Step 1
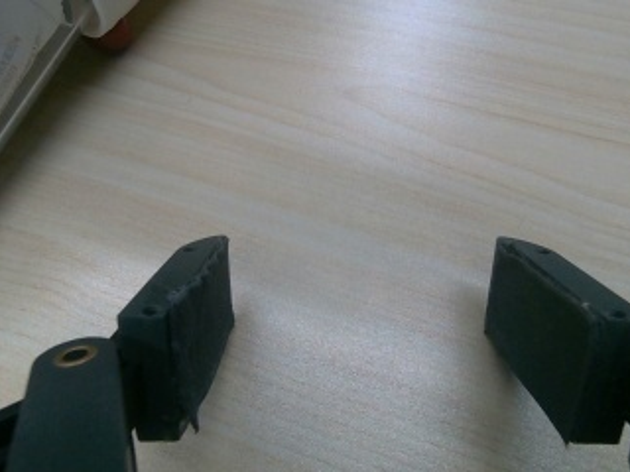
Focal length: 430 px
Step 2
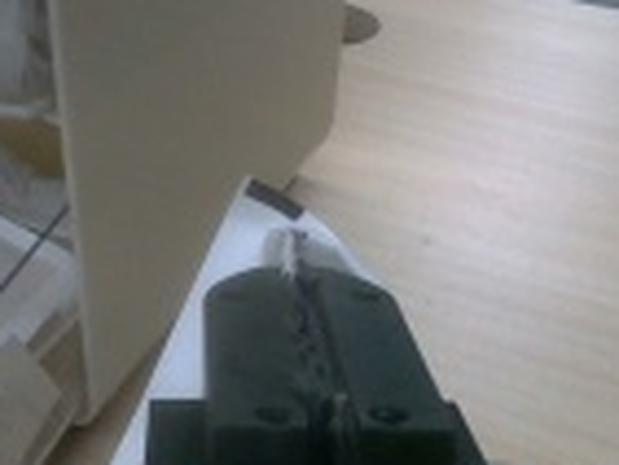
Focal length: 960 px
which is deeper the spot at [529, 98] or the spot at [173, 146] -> The spot at [529, 98], it's more distant.
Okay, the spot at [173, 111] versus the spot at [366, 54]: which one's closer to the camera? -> The spot at [173, 111] is nearer the lens.
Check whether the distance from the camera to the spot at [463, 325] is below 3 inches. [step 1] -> No.
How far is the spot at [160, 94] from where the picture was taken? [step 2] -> The depth is 8.2 inches.
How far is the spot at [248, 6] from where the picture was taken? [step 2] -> About 9.3 inches from the camera.
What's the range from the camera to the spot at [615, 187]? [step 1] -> Estimated at 5.0 inches.
